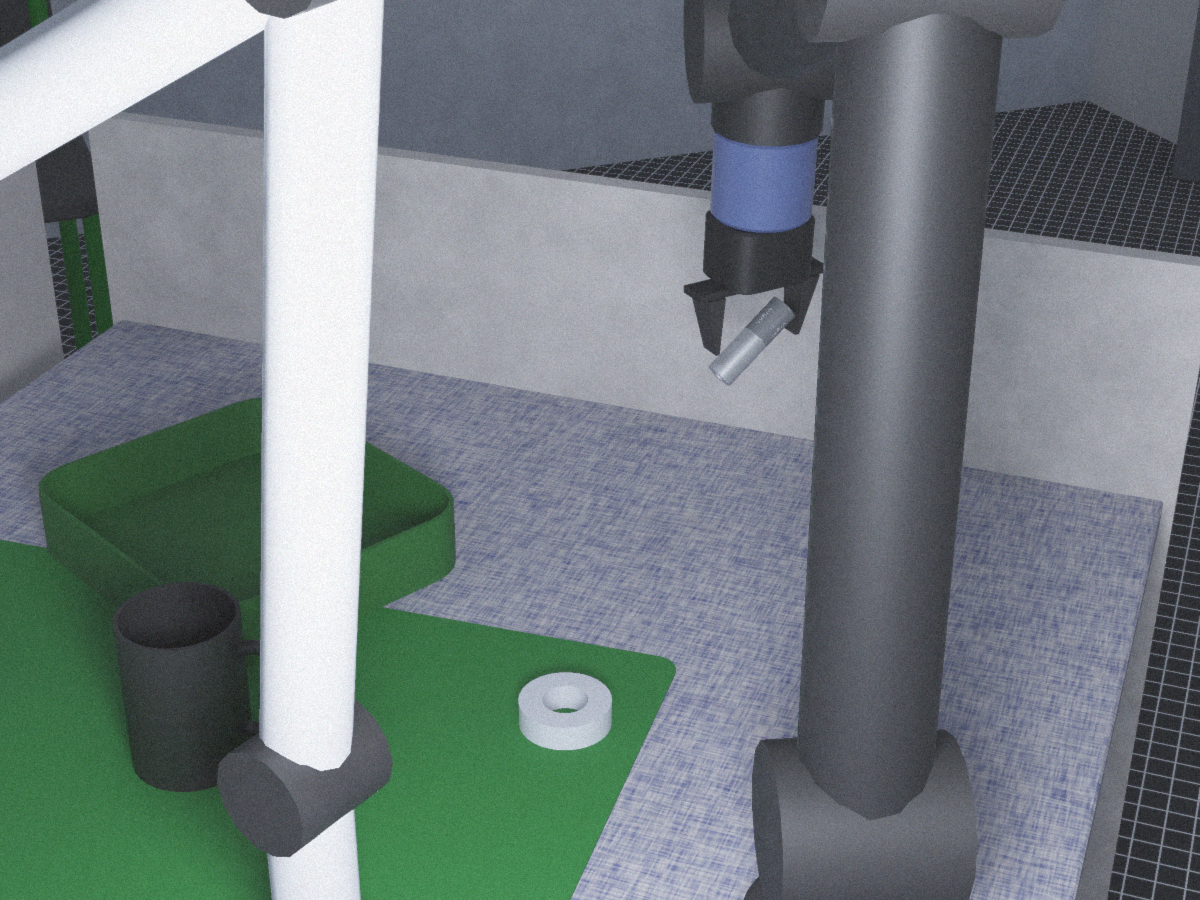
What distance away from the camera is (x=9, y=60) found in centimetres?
80.4

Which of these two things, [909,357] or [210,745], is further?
[210,745]

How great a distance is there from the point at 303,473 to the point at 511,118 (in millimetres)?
3172

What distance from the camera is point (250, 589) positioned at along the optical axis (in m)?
1.46

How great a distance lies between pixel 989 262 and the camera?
155.3 cm

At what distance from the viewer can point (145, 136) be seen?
5.902ft

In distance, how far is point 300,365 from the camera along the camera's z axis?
84.7 centimetres

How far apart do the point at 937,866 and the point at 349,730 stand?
326mm

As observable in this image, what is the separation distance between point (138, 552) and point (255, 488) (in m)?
0.13

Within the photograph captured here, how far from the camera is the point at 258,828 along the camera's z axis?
0.99 meters

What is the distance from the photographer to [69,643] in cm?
139.4

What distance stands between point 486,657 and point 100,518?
0.38 m

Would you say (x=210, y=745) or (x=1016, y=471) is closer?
(x=210, y=745)

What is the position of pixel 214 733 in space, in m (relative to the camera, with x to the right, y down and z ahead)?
(-0.253, 0.186, 1.228)

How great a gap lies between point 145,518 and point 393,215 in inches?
15.01

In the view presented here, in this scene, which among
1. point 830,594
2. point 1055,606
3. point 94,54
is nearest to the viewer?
point 94,54

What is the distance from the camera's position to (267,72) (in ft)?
2.58

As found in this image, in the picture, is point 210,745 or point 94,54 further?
point 210,745

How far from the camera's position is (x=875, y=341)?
893mm

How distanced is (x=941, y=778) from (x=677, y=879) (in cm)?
22.1

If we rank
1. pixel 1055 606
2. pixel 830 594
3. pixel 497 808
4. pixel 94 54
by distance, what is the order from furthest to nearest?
pixel 1055 606 → pixel 497 808 → pixel 830 594 → pixel 94 54

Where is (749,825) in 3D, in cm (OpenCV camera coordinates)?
(9.7, 24.4, 121.7)

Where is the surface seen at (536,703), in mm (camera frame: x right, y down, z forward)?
(-44, 176, 1298)
